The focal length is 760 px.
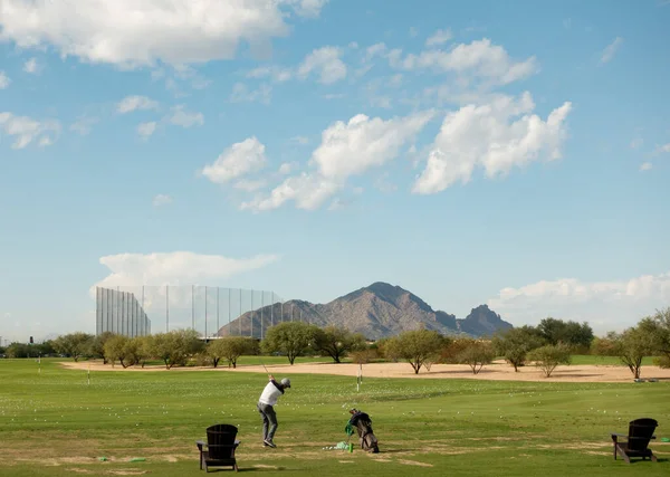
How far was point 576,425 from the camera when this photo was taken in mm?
28656

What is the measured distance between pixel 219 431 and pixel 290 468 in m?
1.93

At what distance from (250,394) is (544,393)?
20.4 meters

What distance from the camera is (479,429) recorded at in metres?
26.9

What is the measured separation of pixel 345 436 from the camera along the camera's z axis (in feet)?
82.2

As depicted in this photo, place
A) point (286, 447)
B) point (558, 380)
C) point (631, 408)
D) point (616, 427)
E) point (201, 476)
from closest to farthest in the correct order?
point (201, 476)
point (286, 447)
point (616, 427)
point (631, 408)
point (558, 380)

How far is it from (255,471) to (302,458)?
93.4 inches

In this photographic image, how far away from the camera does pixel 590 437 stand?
80.9ft

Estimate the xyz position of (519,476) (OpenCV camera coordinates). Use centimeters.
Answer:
(410, 527, 1686)

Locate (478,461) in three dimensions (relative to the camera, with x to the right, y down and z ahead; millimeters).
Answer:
(3601, 5605, 19094)

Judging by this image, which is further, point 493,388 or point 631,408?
point 493,388

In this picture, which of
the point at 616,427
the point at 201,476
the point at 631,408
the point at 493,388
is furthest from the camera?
the point at 493,388

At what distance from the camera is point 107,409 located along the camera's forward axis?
39.2 m

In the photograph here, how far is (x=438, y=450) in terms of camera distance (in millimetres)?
21469

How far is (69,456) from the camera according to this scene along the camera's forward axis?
20.7 metres

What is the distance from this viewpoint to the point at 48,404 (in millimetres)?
44156

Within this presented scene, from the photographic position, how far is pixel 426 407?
38625 mm

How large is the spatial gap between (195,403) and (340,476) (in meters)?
29.0

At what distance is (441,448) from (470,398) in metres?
24.6

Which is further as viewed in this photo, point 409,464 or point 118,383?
point 118,383

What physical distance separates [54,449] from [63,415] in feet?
45.5

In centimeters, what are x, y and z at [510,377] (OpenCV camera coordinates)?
(1764, 1389, 7631)

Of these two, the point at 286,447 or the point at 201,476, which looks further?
the point at 286,447
